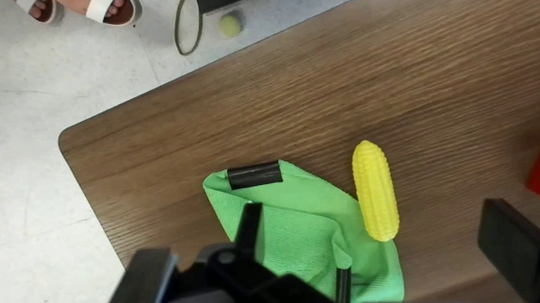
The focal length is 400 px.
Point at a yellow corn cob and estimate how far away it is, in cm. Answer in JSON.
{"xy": [378, 207], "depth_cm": 34.5}
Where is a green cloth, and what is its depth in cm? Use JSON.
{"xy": [319, 241], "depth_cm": 39.0}
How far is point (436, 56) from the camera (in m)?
0.34
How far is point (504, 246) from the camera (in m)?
0.14
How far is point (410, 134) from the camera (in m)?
0.36
